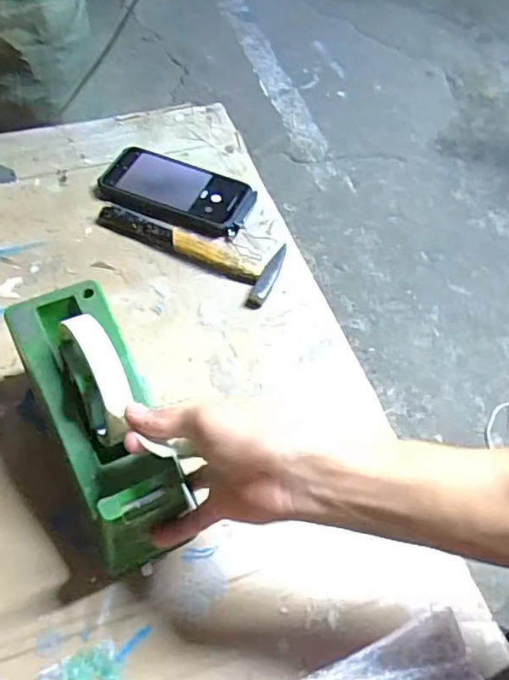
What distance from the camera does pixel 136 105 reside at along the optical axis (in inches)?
81.48

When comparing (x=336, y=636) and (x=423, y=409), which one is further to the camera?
(x=423, y=409)

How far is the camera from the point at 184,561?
17.66 inches

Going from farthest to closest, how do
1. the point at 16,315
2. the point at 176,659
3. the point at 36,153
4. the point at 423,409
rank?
the point at 423,409 → the point at 36,153 → the point at 16,315 → the point at 176,659

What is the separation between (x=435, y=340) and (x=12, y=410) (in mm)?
1279

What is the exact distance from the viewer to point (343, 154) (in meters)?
2.011

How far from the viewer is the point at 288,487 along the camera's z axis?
33.7cm

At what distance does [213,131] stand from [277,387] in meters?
0.386

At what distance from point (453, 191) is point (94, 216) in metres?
1.541

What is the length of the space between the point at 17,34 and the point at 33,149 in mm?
761

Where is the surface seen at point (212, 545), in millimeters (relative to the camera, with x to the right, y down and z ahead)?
(-32, 157, 456)

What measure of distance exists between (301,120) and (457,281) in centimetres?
82.9

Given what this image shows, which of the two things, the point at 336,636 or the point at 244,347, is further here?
the point at 244,347

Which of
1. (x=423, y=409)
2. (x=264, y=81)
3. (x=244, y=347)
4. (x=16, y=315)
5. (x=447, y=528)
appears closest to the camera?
(x=447, y=528)

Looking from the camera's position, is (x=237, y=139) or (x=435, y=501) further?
(x=237, y=139)

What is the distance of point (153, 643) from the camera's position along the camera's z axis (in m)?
0.415

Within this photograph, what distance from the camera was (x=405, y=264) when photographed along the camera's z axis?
1710 millimetres

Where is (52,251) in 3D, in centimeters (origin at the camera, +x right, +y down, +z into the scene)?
(-21.3, -9.3, 62.7)

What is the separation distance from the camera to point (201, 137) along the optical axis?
2.455ft

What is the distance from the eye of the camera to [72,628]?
0.418 meters

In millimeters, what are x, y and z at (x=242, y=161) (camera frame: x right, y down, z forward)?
(-15, -217, 719)

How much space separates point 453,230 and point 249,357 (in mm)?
1454

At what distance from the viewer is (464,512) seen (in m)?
0.320
